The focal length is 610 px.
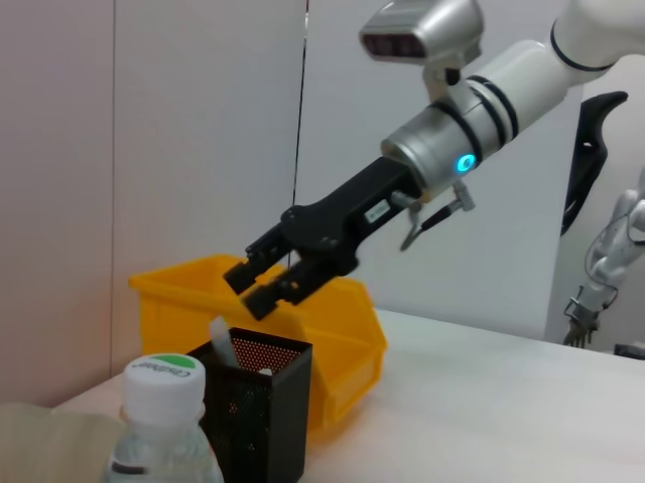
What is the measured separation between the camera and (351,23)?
91.9 centimetres

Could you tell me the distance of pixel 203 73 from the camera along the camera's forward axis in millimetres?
714

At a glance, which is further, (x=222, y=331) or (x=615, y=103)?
(x=615, y=103)

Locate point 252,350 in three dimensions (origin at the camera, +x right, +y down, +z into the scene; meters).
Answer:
(-0.050, 0.085, 0.488)

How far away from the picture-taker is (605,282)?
1969mm

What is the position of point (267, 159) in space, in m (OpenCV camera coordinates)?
(-0.070, -0.123, 0.890)

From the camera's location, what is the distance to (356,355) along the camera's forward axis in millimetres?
625

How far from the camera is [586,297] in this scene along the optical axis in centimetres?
205.5

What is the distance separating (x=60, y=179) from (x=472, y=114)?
35.1cm

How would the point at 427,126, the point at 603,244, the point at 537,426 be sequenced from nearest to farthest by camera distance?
the point at 427,126 < the point at 537,426 < the point at 603,244

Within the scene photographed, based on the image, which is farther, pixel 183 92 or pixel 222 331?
pixel 183 92

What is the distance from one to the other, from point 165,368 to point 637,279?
2.485 metres

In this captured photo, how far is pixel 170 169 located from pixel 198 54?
0.136 metres

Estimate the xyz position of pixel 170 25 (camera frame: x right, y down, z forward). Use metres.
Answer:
(-0.152, -0.230, 0.650)

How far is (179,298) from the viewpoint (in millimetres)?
551

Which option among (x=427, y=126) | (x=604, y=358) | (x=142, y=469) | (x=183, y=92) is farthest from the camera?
(x=604, y=358)

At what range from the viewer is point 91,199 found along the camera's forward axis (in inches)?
22.78

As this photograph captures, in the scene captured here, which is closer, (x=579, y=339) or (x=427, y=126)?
(x=427, y=126)

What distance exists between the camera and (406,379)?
27.25 inches

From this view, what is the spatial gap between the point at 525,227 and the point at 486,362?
225mm

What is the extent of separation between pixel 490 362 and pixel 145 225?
0.444 metres

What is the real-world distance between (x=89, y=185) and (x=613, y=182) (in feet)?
7.562

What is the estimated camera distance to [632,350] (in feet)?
7.362
